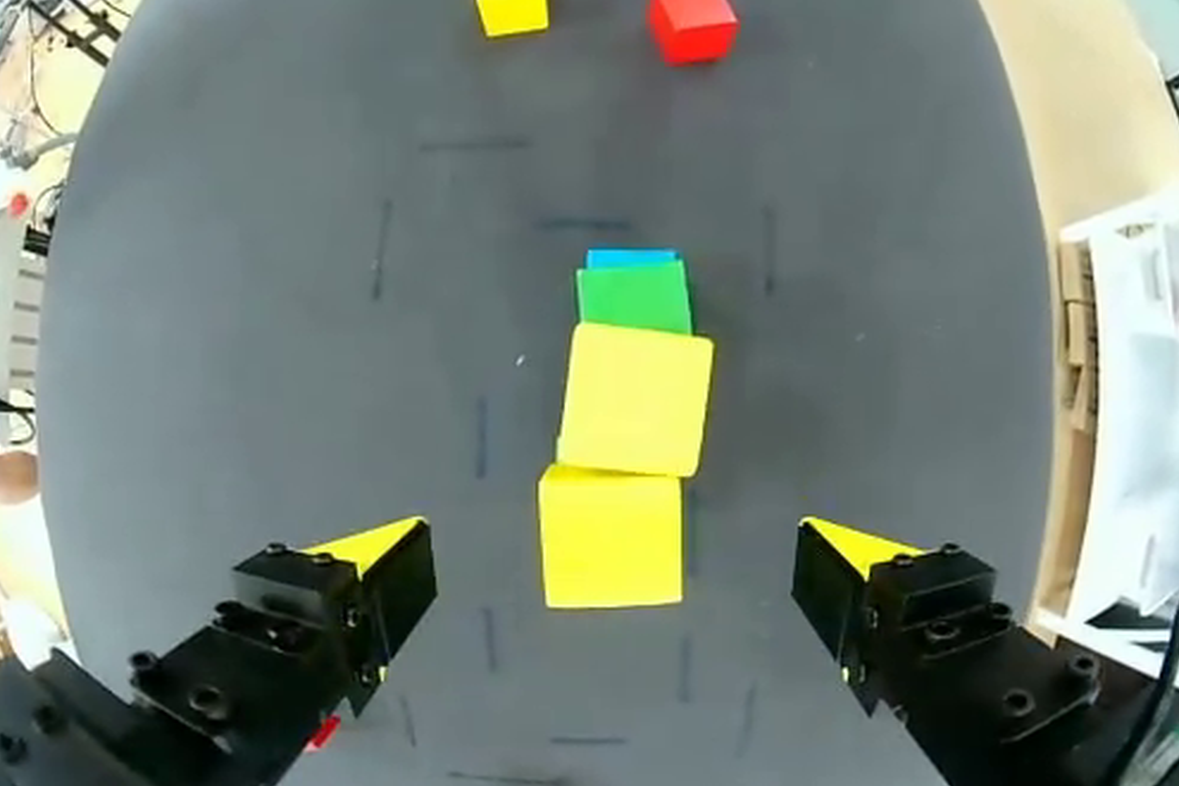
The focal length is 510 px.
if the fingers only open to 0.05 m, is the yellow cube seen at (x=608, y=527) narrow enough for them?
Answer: Yes
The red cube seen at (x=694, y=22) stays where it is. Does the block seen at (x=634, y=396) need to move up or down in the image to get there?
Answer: Up
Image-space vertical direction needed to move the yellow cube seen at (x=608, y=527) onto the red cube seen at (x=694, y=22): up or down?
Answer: Up
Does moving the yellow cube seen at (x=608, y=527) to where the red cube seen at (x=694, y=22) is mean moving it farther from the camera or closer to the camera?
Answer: Farther
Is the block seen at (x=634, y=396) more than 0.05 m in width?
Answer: No
